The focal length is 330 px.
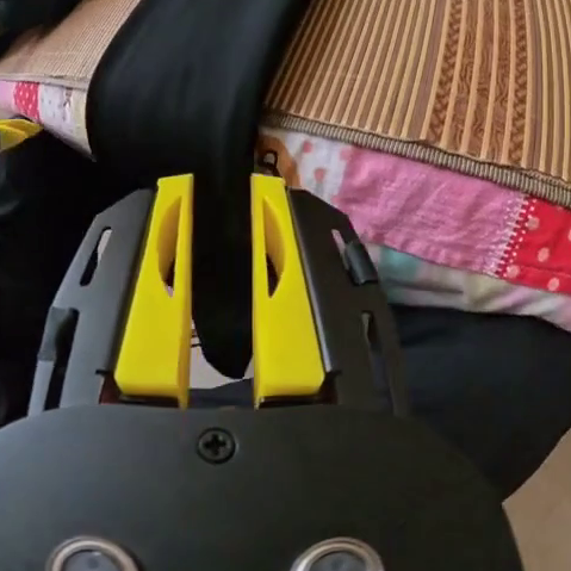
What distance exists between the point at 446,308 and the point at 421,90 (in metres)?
0.145

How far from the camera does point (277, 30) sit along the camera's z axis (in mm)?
198

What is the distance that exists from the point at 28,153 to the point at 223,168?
34.9cm

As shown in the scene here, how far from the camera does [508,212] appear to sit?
17.2cm

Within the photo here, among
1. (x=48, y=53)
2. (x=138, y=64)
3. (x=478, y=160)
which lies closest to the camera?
(x=478, y=160)

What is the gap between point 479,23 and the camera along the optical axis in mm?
170

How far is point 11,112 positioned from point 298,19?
0.526 metres

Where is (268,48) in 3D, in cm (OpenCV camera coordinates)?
(-0.6, -16.8, 19.8)

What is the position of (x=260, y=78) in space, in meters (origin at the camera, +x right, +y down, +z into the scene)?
(-0.013, -0.142, 0.199)

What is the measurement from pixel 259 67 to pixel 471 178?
0.522 feet

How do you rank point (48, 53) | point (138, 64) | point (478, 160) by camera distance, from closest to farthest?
point (478, 160), point (138, 64), point (48, 53)

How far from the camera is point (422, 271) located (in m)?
0.210

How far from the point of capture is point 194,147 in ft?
0.745

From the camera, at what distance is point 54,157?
14.30 inches

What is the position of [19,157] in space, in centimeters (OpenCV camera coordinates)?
(-36.8, -15.6, 33.8)

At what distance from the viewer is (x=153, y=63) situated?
0.232m

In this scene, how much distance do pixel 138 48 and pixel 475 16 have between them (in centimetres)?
30.2

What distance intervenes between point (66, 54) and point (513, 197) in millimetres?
520

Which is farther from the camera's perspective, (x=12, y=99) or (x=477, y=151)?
(x=12, y=99)

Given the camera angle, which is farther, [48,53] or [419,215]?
[48,53]

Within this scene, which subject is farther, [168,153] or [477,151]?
[168,153]

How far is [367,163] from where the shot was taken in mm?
191

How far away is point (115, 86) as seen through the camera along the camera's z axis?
244 mm
